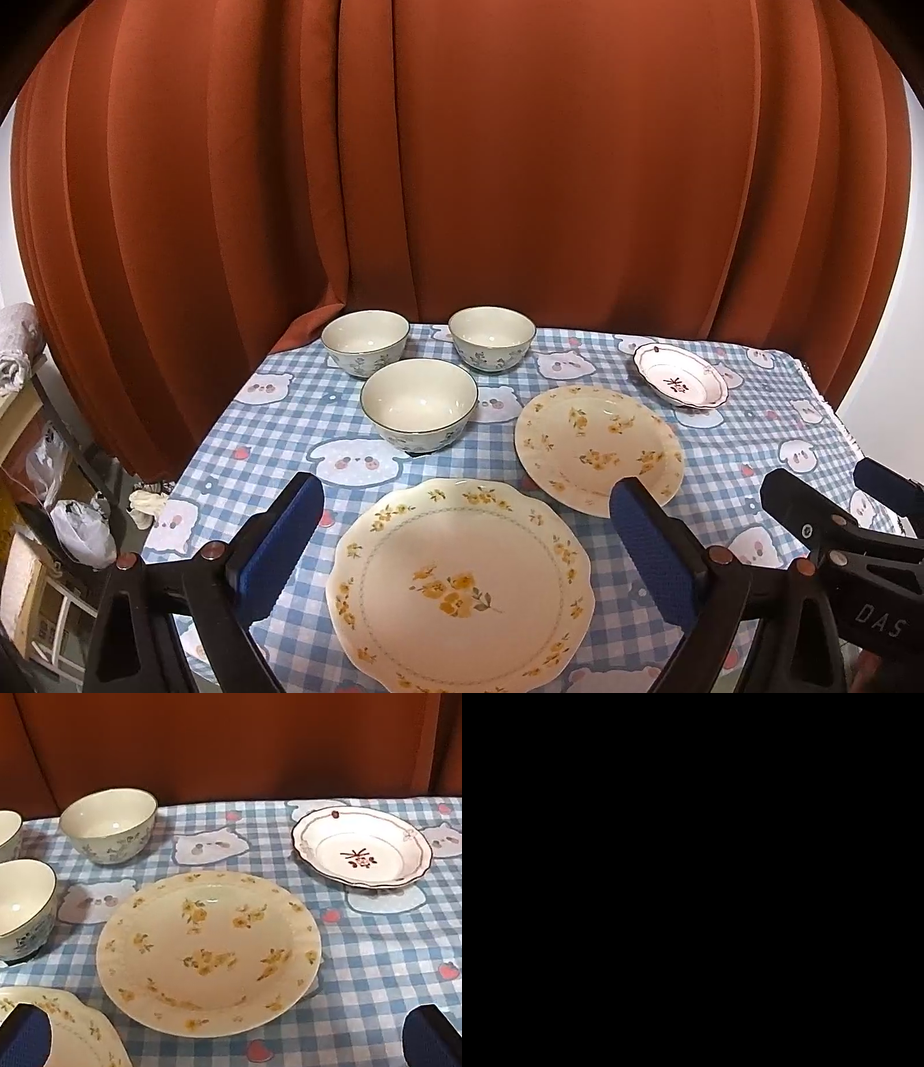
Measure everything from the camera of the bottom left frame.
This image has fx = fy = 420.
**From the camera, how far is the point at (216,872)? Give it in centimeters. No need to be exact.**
45 cm or so.

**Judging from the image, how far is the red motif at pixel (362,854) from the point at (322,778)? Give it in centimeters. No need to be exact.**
It's about 16 cm.

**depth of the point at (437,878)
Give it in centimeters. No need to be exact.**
Roughly 48 cm from the viewpoint.

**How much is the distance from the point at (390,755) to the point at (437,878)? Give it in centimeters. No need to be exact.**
Close to 21 cm.

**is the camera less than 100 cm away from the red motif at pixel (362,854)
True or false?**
true

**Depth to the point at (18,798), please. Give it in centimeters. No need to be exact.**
The camera is 59 cm from the point at (18,798).

